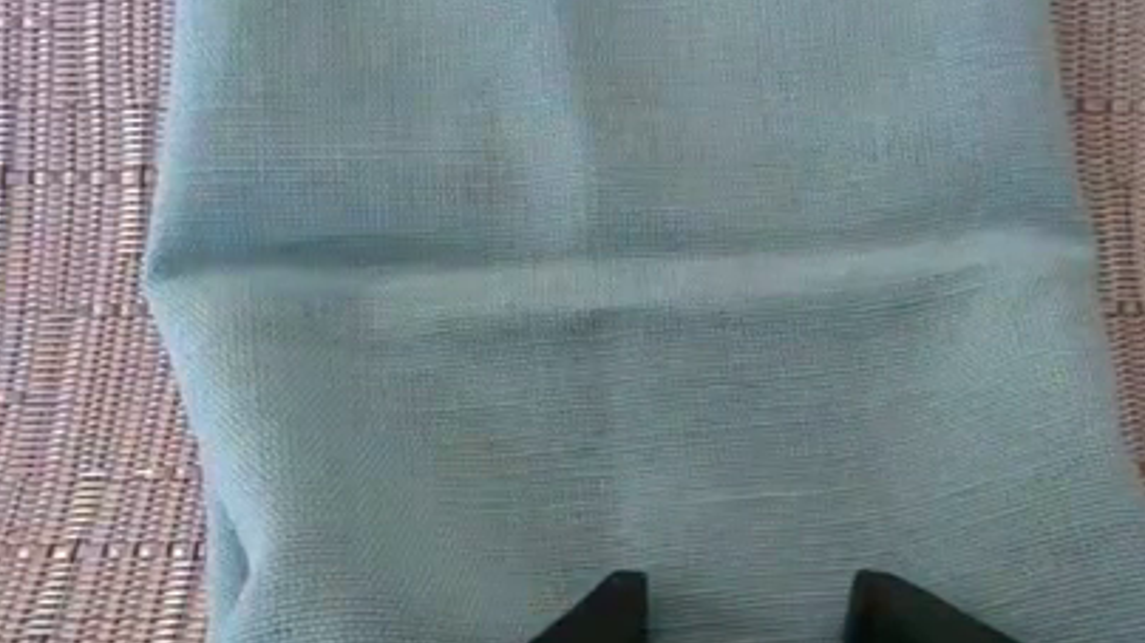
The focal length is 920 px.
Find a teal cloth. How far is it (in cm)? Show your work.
Pixel: (622, 290)
Opposite edges: (202, 443), (1120, 443)
Apparent size = 1120 - 202 = 918 px
Actual size ≈ 12.0 cm
Distance from the camera = focal length · actual size / apparent size = 920 · 12.0 / 918 = 12.0 cm
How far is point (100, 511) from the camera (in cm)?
12.4
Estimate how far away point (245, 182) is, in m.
0.13
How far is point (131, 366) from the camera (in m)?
0.13
